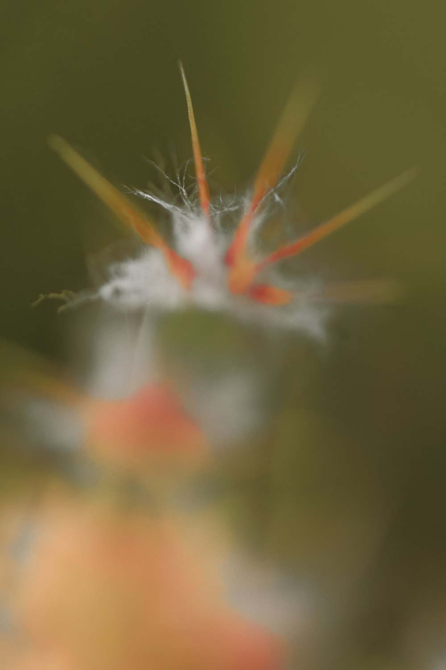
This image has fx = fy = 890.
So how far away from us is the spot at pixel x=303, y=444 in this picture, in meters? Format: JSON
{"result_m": 0.038}
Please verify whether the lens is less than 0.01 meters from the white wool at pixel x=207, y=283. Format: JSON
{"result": false}
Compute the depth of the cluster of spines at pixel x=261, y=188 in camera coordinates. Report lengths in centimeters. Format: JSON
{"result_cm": 3.7}
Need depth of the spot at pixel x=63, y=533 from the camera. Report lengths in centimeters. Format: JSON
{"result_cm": 3.6}
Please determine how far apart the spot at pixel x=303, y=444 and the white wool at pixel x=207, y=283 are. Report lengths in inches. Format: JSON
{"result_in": 0.3}
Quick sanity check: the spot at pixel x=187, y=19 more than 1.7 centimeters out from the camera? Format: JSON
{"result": true}
